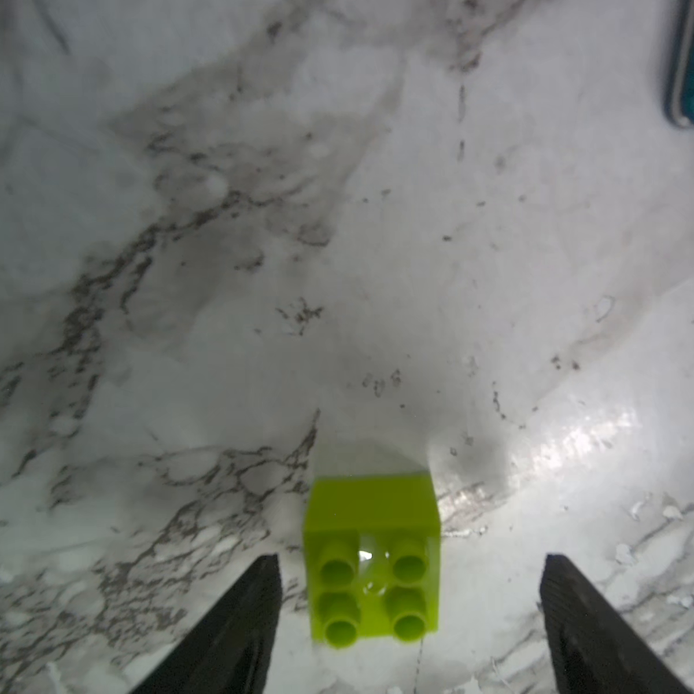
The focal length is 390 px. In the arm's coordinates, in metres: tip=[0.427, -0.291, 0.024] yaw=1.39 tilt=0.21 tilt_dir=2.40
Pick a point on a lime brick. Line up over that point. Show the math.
Lime brick: pixel (372, 578)
Spot straight below the gripper: (405, 573)
Error right in the image ≈ -0.008 m
Error up in the image ≈ 0.008 m
Image right, in the arm's axes = (cos(yaw), sin(yaw)) = (cos(1.39), sin(1.39)) = (0.180, 0.984)
Image up, in the arm's axes = (-sin(yaw), cos(yaw)) = (-0.984, 0.180)
Move = error right * image right + error up * image up = -0.008 * (0.180, 0.984) + 0.008 * (-0.984, 0.180) = (-0.009, -0.006) m
Target = tip + move = (0.427, -0.291) + (-0.009, -0.006) = (0.418, -0.297) m
Length of the move = sqrt((-0.009)^2 + (-0.006)^2) = 0.011 m
Lined up before the move (within 0.02 m)? 0.011 < 0.02, so yes
